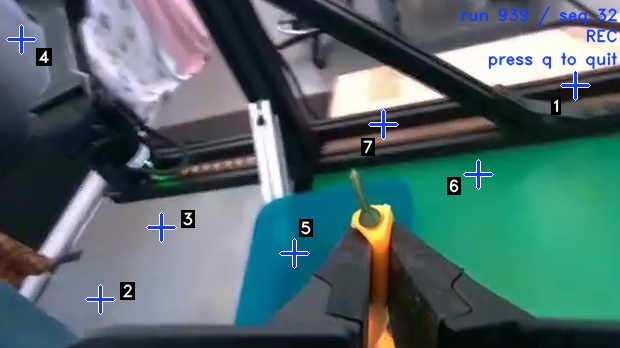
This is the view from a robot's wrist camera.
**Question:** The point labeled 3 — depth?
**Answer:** 67.0 inches

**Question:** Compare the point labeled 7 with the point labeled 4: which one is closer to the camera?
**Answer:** The point labeled 7

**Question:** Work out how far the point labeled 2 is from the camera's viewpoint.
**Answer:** 60.0 inches

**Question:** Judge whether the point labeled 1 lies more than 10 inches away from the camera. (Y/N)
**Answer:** Y

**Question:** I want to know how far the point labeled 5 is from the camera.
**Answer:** 13.3 inches

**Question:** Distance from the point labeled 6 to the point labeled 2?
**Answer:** 63.1 inches

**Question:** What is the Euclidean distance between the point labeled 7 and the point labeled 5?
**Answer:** 6.8 inches

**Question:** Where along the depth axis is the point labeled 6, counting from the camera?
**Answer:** 13.7 inches

